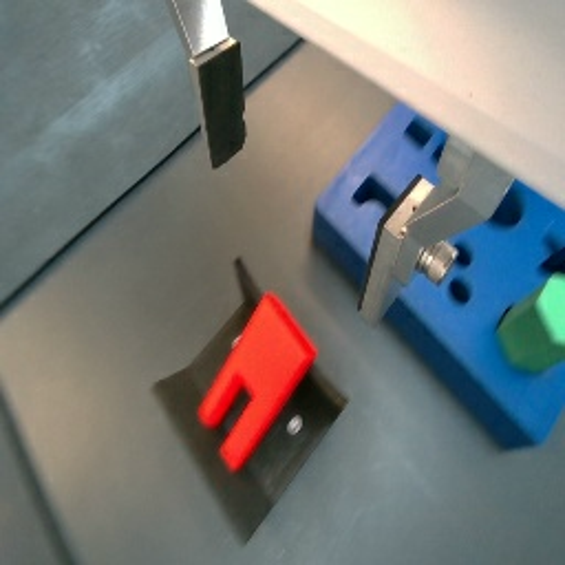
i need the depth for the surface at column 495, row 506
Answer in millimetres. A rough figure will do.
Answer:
284 mm
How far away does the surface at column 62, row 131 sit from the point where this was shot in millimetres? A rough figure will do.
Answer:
350 mm
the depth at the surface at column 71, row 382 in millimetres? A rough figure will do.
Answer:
327 mm
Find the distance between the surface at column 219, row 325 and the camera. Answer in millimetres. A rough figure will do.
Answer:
339 mm
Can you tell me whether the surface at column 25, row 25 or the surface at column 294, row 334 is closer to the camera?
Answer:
The surface at column 294, row 334
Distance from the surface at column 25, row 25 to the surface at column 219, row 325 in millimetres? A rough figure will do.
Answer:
284 mm
